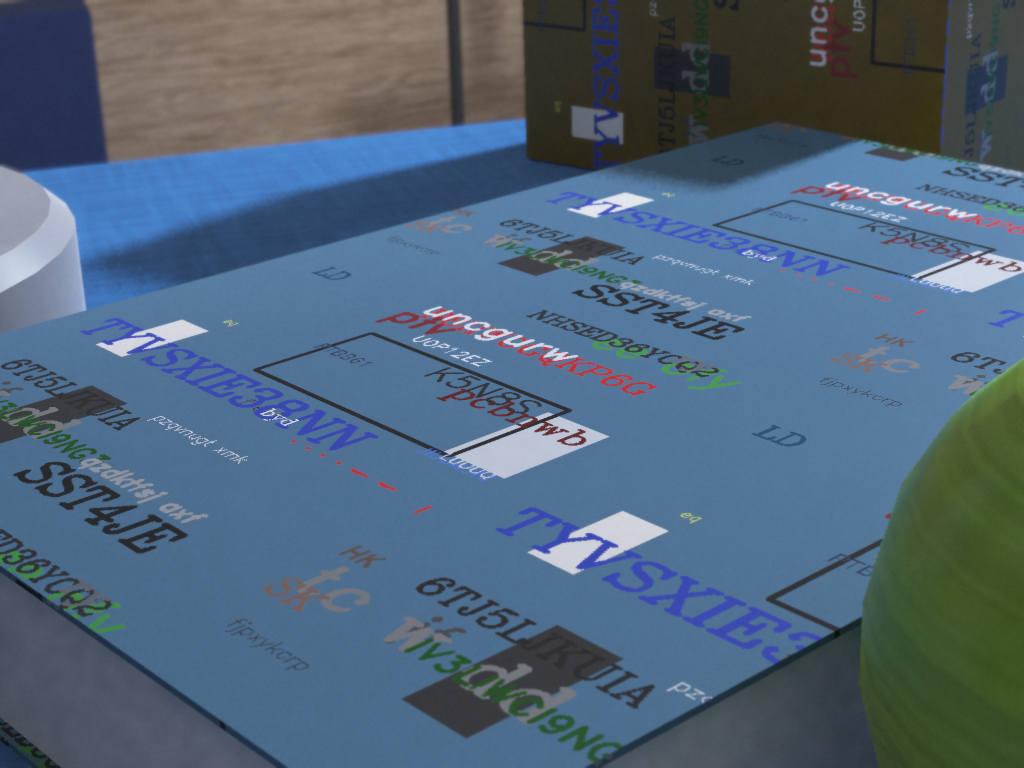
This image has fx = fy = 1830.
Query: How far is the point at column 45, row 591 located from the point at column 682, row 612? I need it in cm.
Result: 7.4 centimeters
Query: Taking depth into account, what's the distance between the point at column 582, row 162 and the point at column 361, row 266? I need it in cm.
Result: 17.4 centimeters
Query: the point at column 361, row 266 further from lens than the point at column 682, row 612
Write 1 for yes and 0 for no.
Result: 1
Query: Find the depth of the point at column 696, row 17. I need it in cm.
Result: 45.2 centimeters
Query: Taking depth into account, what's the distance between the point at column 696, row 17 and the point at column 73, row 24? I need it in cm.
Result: 225.3 centimeters
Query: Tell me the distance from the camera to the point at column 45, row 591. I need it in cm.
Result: 21.4 centimeters
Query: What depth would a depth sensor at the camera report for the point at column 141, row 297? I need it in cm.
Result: 31.3 centimeters
